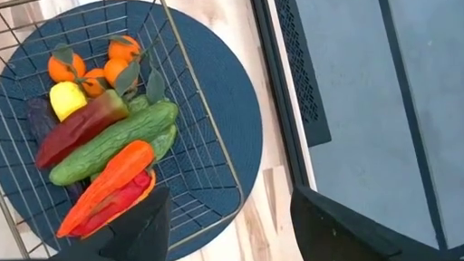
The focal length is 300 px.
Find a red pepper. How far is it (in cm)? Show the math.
Location: (105, 111)
Edges: (36, 157), (121, 100)
Size in the image = √((121 − 36)² + (157 − 100)²) = 102 px
Physical size ≈ 11.8 cm
Distance = focal length × physical size / size in the image = 300 × 11.8 / 102 = 34.7 cm
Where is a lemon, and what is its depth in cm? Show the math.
Location: (67, 97)
Edges: (57, 84), (74, 111)
Size in the image = √((74 − 57)² + (111 − 84)²) = 32 px
Physical size ≈ 4.0 cm
Distance = focal length × physical size / size in the image = 300 × 4.0 / 32 = 37.5 cm
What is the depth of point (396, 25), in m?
1.732
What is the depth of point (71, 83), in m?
0.361
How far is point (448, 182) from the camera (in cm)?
174.3
